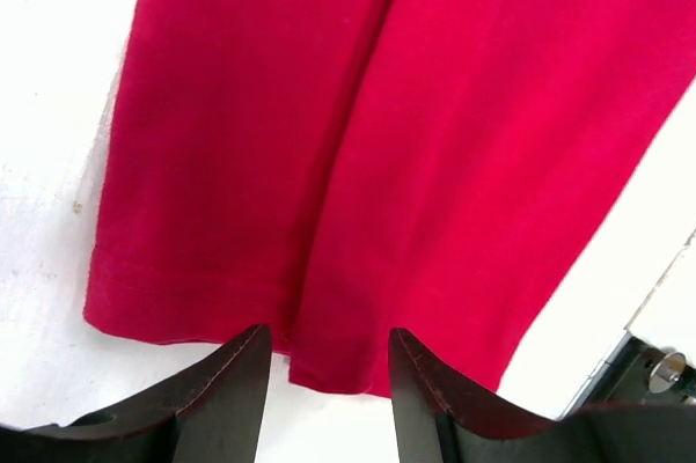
Check the distance from my fingertips to the red cloth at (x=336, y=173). (Unit: centimetres) Answer in a sentence. The gap between the jaw tips and the red cloth is about 5.3 centimetres.
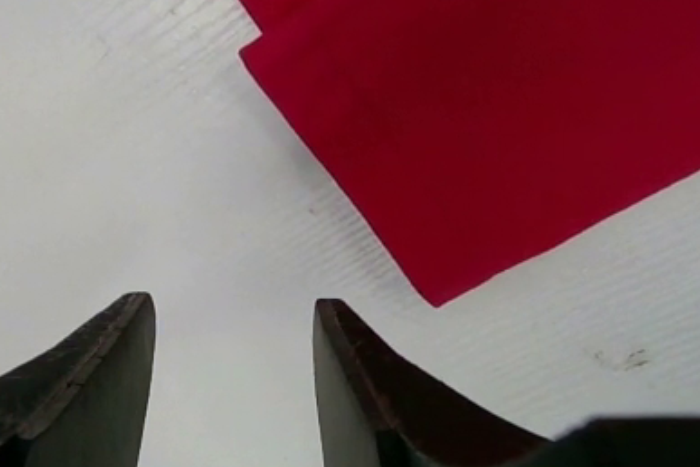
Check the distance from my fingertips to the red cloth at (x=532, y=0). (Unit: centimetres) Answer in a sentence. The gap between the jaw tips and the red cloth is about 12.5 centimetres.
